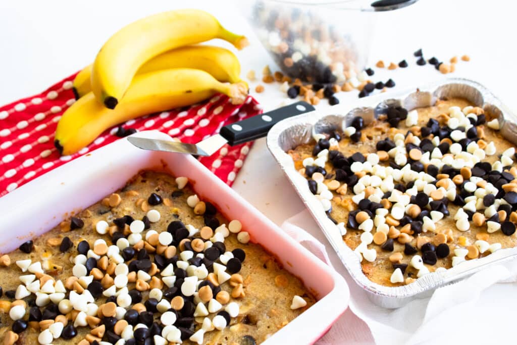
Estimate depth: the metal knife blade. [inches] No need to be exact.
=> 29
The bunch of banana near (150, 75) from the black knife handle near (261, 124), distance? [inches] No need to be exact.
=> 5
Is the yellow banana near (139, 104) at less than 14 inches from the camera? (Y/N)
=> N
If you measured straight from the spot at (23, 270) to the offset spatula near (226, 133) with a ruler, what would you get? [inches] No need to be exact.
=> 8
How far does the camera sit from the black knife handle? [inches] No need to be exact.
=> 30
